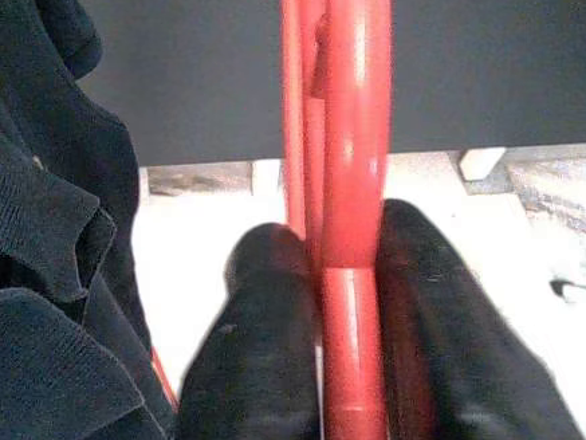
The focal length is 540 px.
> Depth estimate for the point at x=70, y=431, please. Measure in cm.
12.7 cm
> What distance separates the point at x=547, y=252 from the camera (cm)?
97.9 cm
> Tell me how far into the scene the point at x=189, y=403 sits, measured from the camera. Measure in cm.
6.1 cm
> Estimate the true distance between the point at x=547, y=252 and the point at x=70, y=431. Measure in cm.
98.6 cm
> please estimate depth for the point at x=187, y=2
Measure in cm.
49.6 cm
